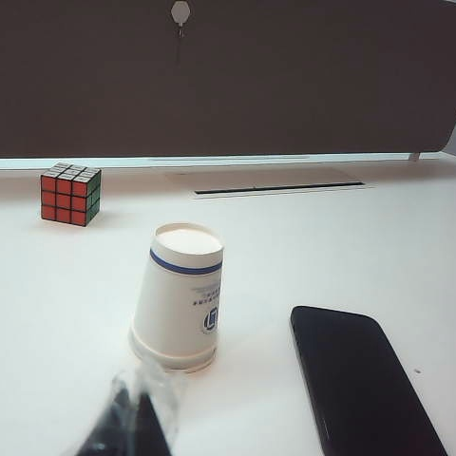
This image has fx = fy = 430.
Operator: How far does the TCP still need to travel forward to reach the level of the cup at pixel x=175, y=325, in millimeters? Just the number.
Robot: 172
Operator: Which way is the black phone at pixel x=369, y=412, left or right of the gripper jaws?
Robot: right
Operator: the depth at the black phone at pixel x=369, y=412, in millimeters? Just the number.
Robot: 302
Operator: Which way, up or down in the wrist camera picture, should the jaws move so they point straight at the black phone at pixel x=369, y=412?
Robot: down
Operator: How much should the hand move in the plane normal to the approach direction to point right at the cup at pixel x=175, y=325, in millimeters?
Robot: 9 right; 131 down
